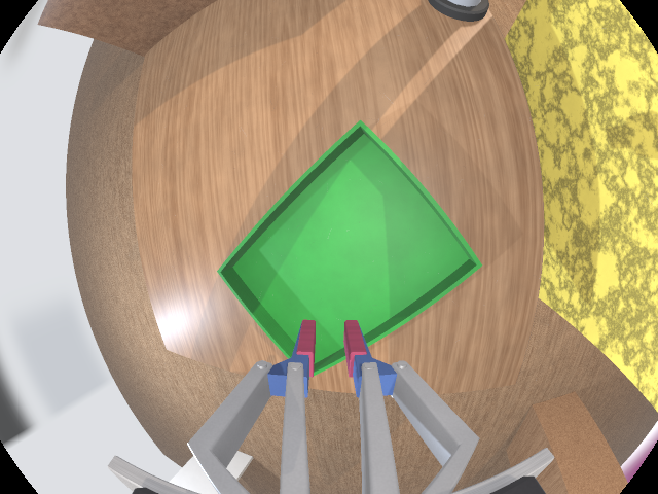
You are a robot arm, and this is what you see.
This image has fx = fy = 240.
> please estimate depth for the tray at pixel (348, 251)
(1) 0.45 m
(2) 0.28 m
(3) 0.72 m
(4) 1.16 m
(2)
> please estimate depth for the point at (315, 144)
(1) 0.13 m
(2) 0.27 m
(2)
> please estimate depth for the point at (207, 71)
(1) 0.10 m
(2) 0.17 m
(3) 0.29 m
(3)
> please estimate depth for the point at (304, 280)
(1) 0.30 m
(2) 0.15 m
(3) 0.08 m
(1)
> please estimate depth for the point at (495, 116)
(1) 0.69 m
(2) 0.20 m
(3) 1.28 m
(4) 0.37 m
(2)
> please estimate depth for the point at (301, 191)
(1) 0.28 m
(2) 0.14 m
(1)
